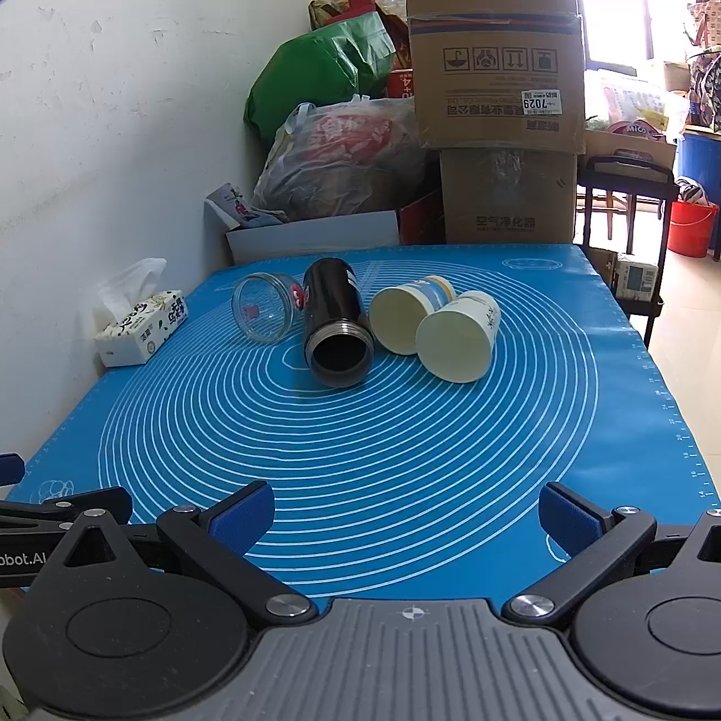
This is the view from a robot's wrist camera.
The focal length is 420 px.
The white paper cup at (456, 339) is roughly three inches across.
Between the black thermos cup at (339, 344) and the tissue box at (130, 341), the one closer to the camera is the black thermos cup.
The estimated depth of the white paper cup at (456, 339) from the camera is fourteen inches.
